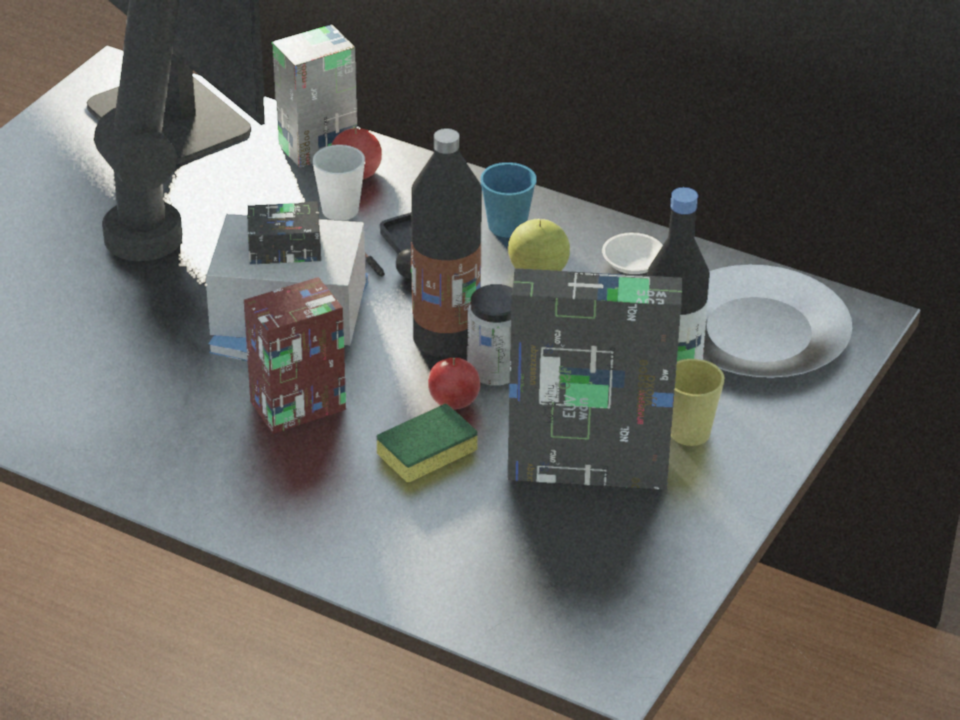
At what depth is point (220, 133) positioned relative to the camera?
3.456 metres

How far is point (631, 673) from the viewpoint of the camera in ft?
8.698

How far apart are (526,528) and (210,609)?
1.293 meters

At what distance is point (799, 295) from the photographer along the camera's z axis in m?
3.171

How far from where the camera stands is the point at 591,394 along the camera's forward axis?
2.802m

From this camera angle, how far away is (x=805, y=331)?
312.1cm

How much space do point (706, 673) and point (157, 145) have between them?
135.2 cm

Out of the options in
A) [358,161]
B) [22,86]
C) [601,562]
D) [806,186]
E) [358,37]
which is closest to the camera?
[601,562]

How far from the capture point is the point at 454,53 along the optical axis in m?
3.803

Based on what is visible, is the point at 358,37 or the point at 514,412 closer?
the point at 514,412

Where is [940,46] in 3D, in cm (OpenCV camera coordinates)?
(64.3, -43.8, 335.4)

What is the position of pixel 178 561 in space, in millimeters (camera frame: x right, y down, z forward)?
(-514, 343, 4090)

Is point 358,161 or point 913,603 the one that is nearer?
point 358,161

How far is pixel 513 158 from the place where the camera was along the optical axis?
3865 mm

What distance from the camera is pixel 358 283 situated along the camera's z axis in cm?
310.6

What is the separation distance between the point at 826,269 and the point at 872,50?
1.313 ft

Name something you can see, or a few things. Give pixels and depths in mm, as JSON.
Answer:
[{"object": "jar", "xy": [490, 333], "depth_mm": 2976}]

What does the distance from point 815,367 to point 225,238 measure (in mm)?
771
